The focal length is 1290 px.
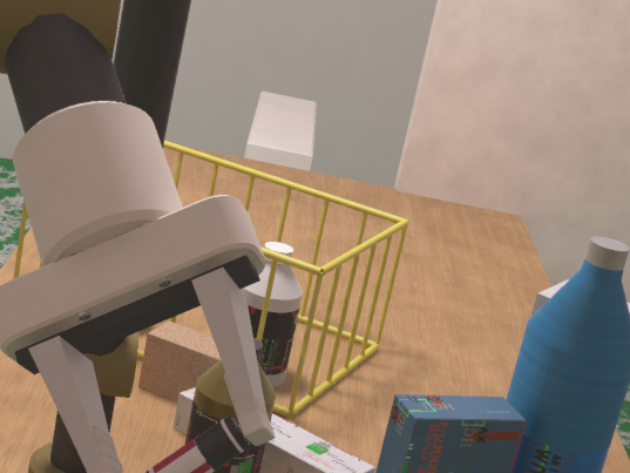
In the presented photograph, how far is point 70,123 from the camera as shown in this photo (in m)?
0.516

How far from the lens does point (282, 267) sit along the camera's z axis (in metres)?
1.332

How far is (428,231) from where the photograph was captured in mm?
1999

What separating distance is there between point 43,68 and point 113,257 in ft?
0.305

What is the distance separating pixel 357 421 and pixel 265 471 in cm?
17.9

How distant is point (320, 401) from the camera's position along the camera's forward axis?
4.431 feet

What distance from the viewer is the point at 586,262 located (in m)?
0.991

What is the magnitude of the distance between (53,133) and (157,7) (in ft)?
1.219

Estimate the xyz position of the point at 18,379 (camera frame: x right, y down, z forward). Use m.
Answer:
(-0.290, 0.140, 1.259)

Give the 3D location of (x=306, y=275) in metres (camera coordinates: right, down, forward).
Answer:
(-0.011, 0.051, 1.705)

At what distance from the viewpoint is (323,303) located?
1.620 metres

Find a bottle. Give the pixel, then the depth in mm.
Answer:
[569,400], 984 mm

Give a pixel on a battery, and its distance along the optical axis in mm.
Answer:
[184, 468], 477 mm

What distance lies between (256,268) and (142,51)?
404 mm

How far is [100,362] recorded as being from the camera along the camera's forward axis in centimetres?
101.1

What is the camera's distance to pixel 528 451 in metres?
1.006
